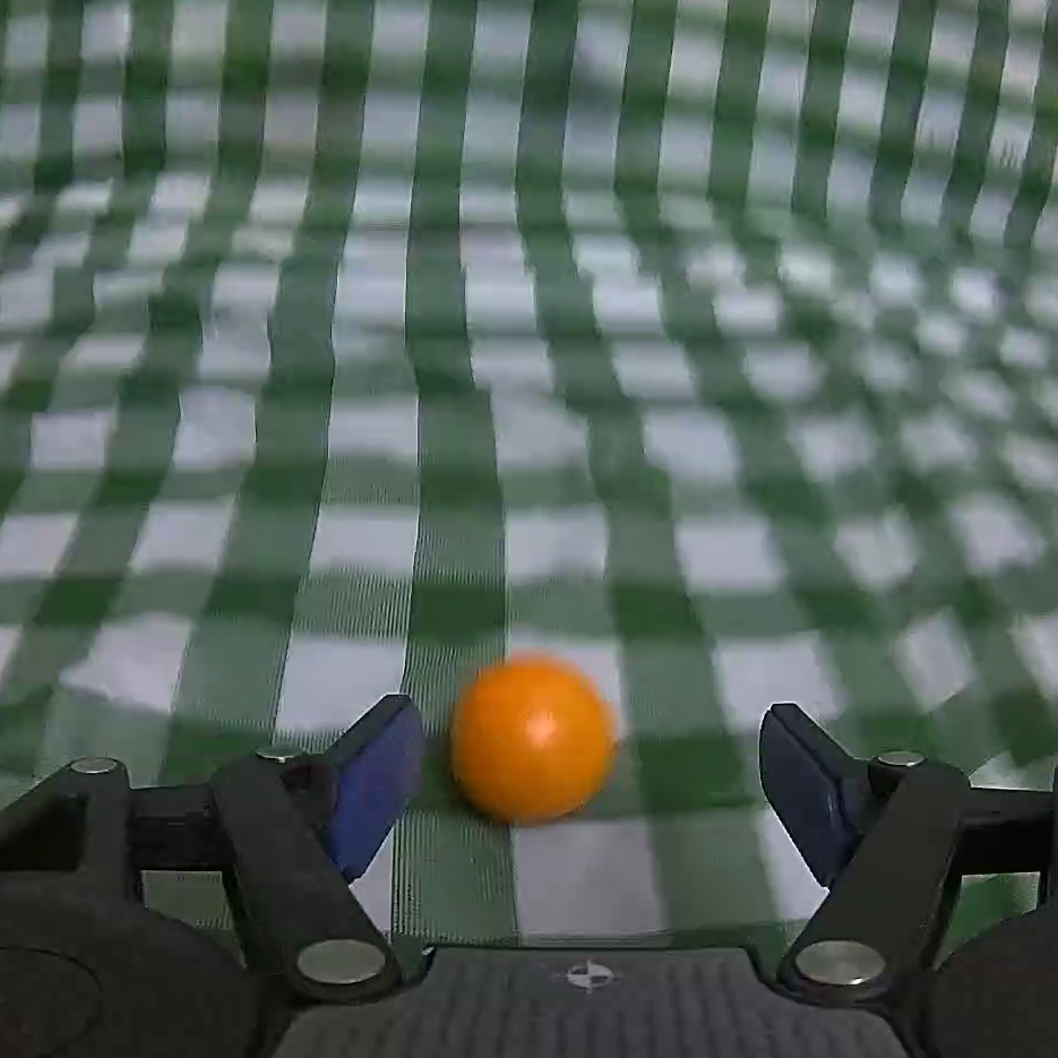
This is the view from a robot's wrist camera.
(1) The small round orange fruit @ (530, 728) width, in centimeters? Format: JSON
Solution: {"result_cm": 3.7}
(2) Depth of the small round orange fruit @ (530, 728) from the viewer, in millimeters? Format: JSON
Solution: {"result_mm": 177}
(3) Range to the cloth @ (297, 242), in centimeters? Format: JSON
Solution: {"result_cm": 41.1}
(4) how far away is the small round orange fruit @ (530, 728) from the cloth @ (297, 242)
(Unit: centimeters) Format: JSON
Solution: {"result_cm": 33.3}
